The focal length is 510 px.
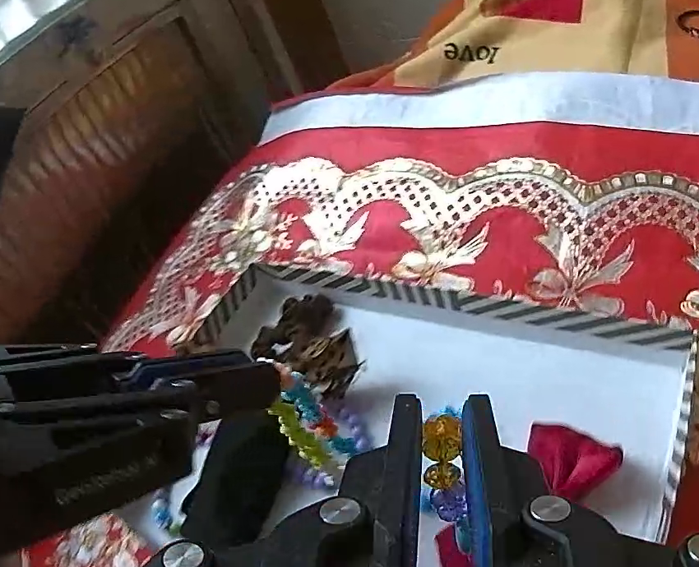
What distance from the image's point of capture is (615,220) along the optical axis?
0.312 metres

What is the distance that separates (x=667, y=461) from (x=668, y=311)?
103 millimetres

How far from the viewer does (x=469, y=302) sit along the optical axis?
306 millimetres

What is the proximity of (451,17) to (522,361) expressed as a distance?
1.390 feet

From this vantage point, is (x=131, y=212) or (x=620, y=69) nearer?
(x=620, y=69)

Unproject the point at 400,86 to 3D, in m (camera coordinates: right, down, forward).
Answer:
(0.046, -0.191, 0.465)

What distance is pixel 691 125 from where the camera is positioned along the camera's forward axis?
0.296 meters

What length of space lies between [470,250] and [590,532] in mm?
314

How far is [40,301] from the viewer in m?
0.544

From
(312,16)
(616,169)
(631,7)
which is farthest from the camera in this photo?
(312,16)

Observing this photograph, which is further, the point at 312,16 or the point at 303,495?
the point at 312,16

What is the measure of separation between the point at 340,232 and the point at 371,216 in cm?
3.2

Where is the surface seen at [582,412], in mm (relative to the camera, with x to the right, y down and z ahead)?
(128, 73, 254)

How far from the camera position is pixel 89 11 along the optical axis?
50.8 cm

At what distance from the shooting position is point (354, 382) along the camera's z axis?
13.04 inches

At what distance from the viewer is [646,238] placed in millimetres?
299

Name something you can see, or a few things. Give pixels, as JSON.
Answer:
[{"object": "colourful bead bracelet", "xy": [298, 423]}]

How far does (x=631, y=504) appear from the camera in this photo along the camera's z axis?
0.208m
